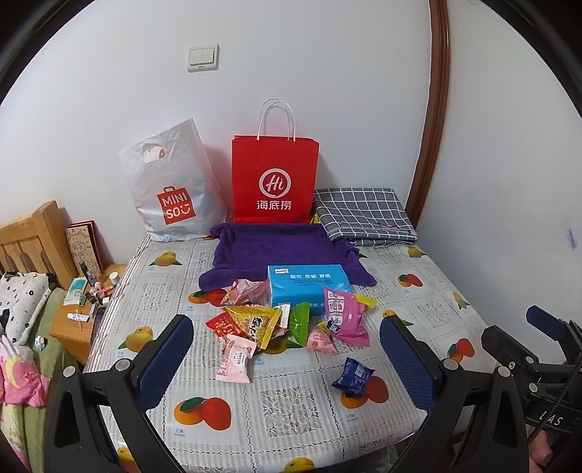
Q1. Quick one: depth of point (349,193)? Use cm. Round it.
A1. 74 centimetres

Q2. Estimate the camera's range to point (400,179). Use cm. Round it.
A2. 77 centimetres

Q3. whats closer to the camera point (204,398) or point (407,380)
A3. point (407,380)

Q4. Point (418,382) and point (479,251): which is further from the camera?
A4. point (479,251)

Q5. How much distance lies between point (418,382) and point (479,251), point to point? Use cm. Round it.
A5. 74 centimetres

